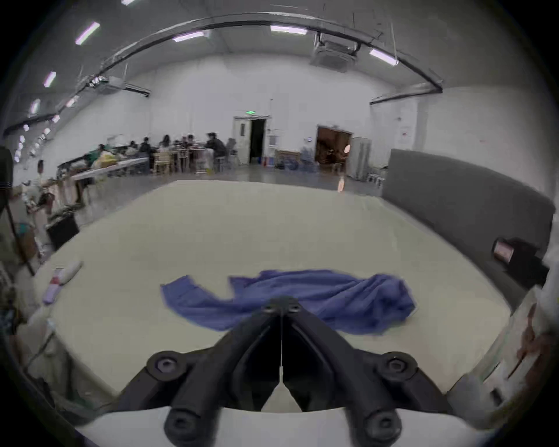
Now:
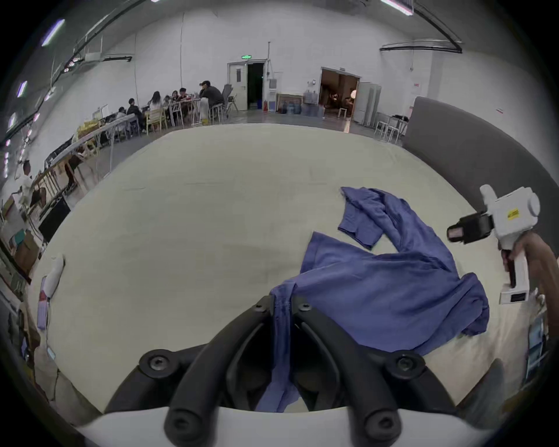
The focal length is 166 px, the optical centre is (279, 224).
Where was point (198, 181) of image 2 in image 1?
[172, 228]
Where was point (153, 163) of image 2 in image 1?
[145, 206]
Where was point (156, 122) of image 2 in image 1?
[164, 164]
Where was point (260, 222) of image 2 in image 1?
[203, 265]
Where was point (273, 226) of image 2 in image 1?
[212, 270]
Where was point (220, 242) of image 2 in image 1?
[169, 276]
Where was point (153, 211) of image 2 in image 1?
[133, 245]
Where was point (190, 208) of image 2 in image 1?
[159, 248]
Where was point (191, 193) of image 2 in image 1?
[164, 236]
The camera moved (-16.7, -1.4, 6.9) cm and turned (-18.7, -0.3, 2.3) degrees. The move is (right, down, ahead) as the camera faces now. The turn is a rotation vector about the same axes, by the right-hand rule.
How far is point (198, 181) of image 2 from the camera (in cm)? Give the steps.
In image 1: (172, 228)
Lens distortion: too large to triangulate
Estimated depth ≈ 50.2 cm
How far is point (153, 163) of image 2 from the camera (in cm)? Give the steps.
In image 1: (145, 206)
Lens distortion: too large to triangulate
Estimated depth ≈ 62.9 cm
